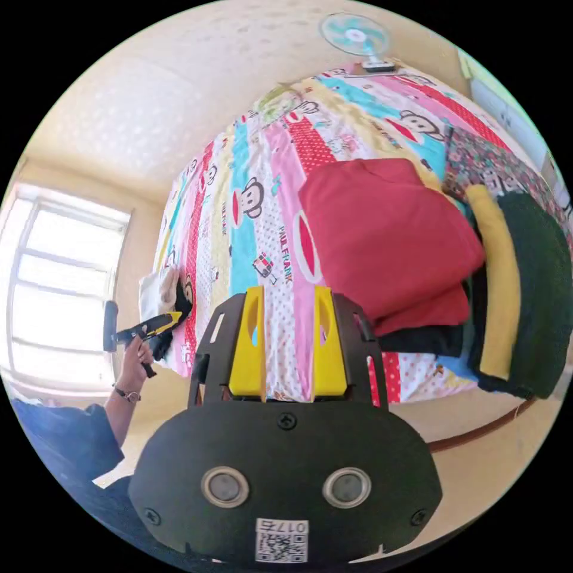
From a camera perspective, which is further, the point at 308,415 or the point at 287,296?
the point at 287,296

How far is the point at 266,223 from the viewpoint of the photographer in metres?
0.548

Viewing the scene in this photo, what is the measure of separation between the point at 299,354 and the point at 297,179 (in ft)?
1.781

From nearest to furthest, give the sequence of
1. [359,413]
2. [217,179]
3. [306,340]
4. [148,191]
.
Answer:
1. [359,413]
2. [306,340]
3. [217,179]
4. [148,191]

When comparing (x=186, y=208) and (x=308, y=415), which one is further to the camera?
(x=186, y=208)

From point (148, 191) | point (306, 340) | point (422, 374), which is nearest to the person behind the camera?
point (422, 374)

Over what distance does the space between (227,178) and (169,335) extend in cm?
89.9

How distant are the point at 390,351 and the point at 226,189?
90.5 cm

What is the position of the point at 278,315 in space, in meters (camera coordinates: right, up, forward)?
(-0.020, -0.065, 0.468)

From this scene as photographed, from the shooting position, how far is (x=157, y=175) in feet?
4.021

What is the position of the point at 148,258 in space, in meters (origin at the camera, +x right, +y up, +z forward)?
(-1.499, 0.365, 1.450)

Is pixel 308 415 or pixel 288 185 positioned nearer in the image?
pixel 308 415

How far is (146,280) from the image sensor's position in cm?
75.0

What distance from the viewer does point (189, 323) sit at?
0.701 meters

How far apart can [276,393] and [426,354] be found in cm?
39.0

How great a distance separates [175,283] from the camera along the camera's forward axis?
0.743 meters

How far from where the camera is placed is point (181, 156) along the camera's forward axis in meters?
1.127

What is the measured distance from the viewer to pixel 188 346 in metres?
0.666

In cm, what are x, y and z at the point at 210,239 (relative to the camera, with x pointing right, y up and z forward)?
(-34.4, 24.3, 70.3)

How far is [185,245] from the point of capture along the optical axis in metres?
0.847

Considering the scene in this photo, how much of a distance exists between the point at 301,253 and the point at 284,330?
0.213 metres

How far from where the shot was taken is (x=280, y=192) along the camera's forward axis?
1.739 ft

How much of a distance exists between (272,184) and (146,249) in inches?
68.07
